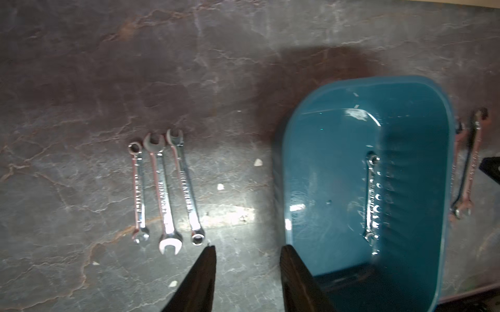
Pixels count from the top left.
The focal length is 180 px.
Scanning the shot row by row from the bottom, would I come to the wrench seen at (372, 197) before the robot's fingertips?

No.

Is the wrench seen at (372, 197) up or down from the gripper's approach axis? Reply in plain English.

Shift down.

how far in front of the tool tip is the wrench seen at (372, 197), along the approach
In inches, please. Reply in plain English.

Roughly 4.5in.

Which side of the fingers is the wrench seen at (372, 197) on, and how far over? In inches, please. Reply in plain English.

It's 6.3in right.

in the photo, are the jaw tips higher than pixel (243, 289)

Yes.

